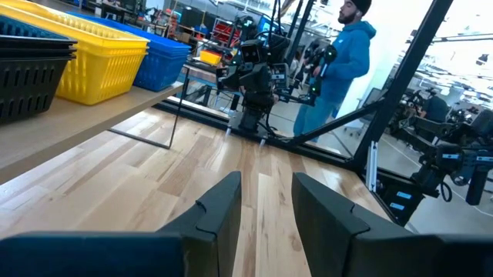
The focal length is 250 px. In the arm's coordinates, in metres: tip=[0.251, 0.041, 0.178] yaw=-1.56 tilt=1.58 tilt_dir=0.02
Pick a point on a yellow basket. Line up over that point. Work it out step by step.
Yellow basket: pixel (98, 77)
Where the gripper would land: below the picture
Error right in the picture ≈ -0.162 m
Error up in the picture ≈ 0.154 m
Picture right, in the arm's axes = (cos(yaw), sin(yaw)) = (cos(-1.56), sin(-1.56)) = (0.011, -1.000)
Picture up, in the arm's axes = (-sin(yaw), cos(yaw)) = (1.000, 0.011)
Move = error right × picture right + error up × picture up = -0.162 × (0.011, -1.000) + 0.154 × (1.000, 0.011) = (0.152, 0.164) m
Goal = tip + move = (0.251, 0.041) + (0.152, 0.164) = (0.403, 0.205) m
Distance to move = √(0.152² + 0.164²) = 0.224 m
Lined up before the move (within 0.02 m)? 0.224 ≥ 0.02, so no
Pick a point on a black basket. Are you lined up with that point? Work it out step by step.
Black basket: pixel (29, 74)
Where the gripper would land: below the picture
Error right in the picture ≈ -0.170 m
Error up in the picture ≈ 0.083 m
Picture right, in the arm's axes = (cos(yaw), sin(yaw)) = (cos(-1.56), sin(-1.56)) = (0.011, -1.000)
Picture up, in the arm's axes = (-sin(yaw), cos(yaw)) = (1.000, 0.011)
Move = error right × picture right + error up × picture up = -0.170 × (0.011, -1.000) + 0.083 × (1.000, 0.011) = (0.081, 0.171) m
Goal = tip + move = (0.251, 0.041) + (0.081, 0.171) = (0.332, 0.212) m
Distance to move = √(0.081² + 0.171²) = 0.189 m
Lined up (within 0.02 m)? 0.189 ≥ 0.02, so no
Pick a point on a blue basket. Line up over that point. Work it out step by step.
Blue basket: pixel (162, 65)
Where the gripper would land: below the picture
Error right in the picture ≈ -0.142 m
Error up in the picture ≈ 0.278 m
Picture right, in the arm's axes = (cos(yaw), sin(yaw)) = (cos(-1.56), sin(-1.56)) = (0.011, -1.000)
Picture up, in the arm's axes = (-sin(yaw), cos(yaw)) = (1.000, 0.011)
Move = error right × picture right + error up × picture up = -0.142 × (0.011, -1.000) + 0.278 × (1.000, 0.011) = (0.276, 0.145) m
Goal = tip + move = (0.251, 0.041) + (0.276, 0.145) = (0.527, 0.186) m
Distance to move = √(0.276² + 0.145²) = 0.312 m
Lined up before the move (within 0.02 m)? 0.312 ≥ 0.02, so no
